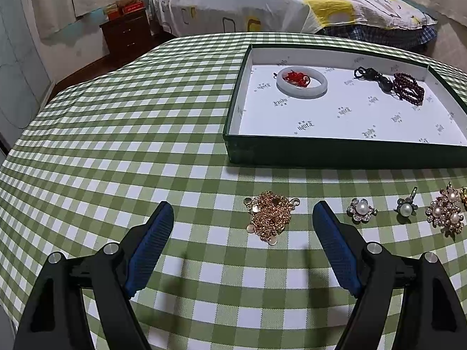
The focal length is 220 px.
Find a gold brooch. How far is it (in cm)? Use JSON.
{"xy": [272, 217], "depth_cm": 15.5}
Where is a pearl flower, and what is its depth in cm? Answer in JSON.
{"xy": [362, 210], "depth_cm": 14.6}
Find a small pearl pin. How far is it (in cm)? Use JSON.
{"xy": [406, 208], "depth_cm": 13.2}
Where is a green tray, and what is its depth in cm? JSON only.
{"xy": [349, 156], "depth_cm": 16.8}
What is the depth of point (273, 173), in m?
0.186
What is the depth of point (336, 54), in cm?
29.9
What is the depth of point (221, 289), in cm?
12.1
